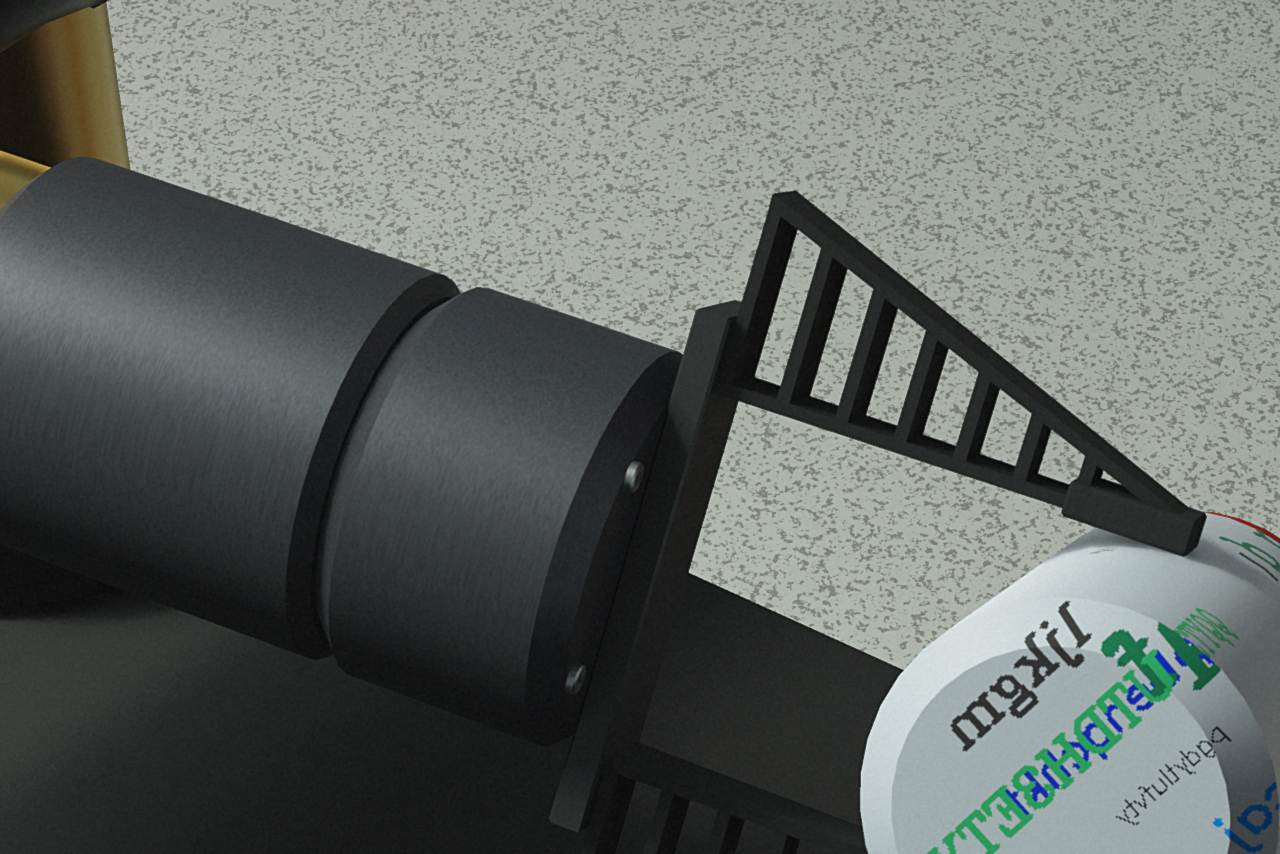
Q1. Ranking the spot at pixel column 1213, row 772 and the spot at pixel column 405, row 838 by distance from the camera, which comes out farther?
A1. spot at pixel column 405, row 838

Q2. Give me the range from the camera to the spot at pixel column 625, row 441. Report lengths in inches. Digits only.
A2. 21.9

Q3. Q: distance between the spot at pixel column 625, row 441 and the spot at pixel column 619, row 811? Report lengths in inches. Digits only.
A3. 2.7

